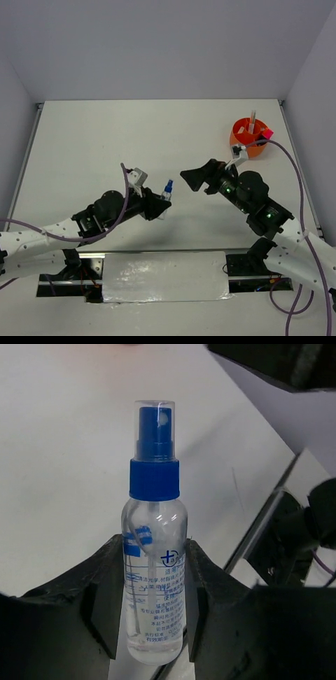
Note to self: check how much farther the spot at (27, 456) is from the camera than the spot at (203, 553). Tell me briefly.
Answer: That's about 17.3 cm.
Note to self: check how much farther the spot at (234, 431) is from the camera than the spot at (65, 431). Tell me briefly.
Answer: That's about 19.8 cm.
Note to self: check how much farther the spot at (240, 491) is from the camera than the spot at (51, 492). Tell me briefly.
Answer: That's about 17.2 cm.
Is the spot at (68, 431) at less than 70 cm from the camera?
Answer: yes
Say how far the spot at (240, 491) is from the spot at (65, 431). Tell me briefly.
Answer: That's roughly 28.5 cm.
